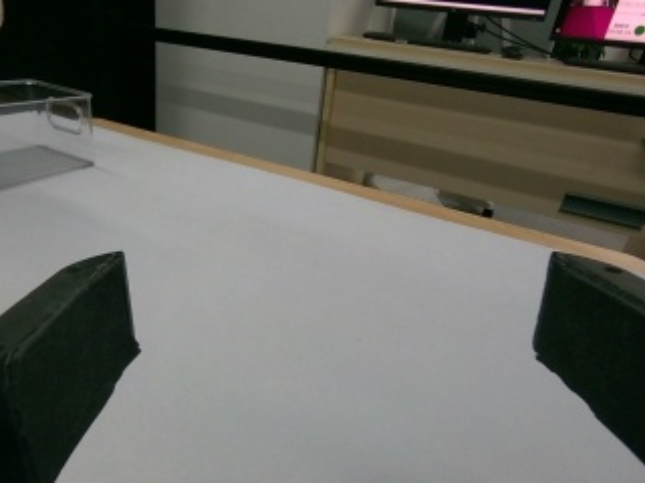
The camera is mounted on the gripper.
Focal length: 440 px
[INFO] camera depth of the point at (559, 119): 49.5 inches
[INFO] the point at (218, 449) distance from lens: 7.0 inches
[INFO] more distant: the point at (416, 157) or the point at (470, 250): The point at (416, 157)
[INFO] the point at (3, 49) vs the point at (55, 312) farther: The point at (3, 49)
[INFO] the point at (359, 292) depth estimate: 11.8 inches
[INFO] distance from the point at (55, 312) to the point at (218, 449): 5.4 inches
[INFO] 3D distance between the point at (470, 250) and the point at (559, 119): 42.6 inches
